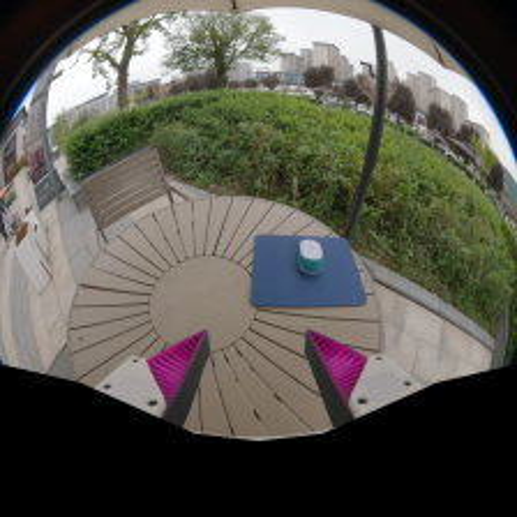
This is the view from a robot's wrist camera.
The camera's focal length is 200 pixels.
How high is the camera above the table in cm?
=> 36.3 cm
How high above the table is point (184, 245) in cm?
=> 0.0 cm
